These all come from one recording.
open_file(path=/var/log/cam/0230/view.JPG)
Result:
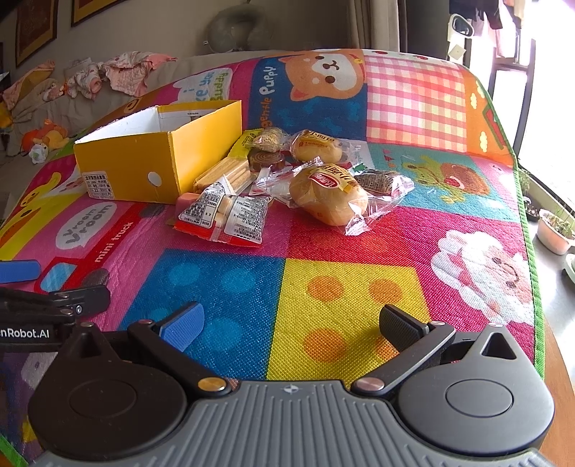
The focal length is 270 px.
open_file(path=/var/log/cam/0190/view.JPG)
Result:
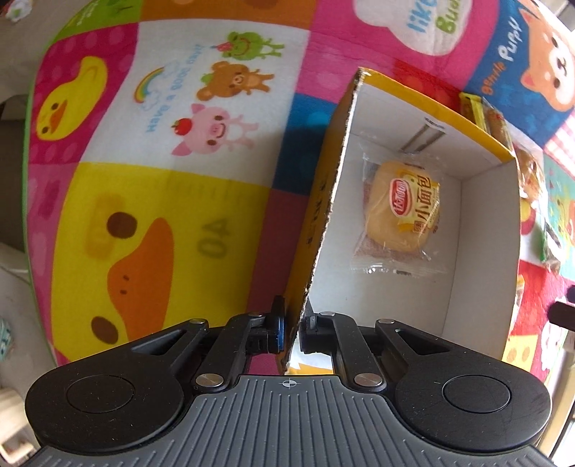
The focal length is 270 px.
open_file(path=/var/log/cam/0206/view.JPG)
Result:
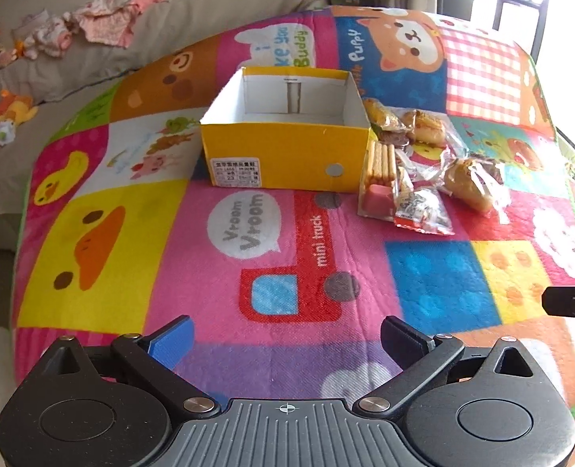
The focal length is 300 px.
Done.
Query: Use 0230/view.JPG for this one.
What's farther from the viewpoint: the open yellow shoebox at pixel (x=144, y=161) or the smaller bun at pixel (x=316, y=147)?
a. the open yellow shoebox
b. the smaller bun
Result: b
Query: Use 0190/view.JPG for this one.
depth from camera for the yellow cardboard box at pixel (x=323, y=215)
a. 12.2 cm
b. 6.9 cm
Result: a
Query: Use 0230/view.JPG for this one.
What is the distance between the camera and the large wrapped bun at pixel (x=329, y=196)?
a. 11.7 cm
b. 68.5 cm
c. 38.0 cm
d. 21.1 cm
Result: d
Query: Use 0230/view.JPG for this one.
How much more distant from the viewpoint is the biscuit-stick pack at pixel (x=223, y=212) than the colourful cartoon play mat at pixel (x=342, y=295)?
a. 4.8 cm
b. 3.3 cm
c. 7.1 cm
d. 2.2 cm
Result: b
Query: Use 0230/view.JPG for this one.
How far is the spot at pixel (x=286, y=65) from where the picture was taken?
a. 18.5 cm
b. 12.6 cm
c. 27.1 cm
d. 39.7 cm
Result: d
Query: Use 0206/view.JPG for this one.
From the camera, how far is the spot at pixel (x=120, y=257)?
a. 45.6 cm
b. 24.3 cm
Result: b
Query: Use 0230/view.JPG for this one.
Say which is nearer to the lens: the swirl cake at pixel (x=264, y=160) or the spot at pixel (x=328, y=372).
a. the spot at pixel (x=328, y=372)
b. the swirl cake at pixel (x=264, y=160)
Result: a
